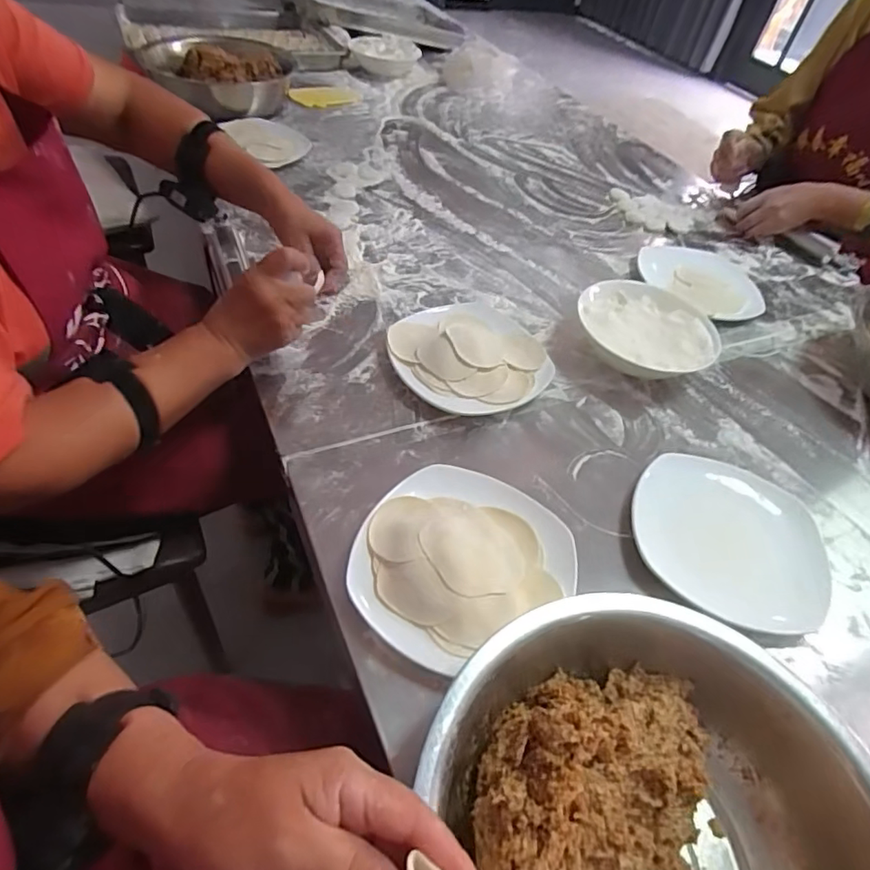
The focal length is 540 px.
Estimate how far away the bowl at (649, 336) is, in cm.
68.2
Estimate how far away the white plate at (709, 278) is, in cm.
82.7
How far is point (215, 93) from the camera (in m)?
1.057
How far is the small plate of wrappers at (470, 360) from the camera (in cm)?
64.2
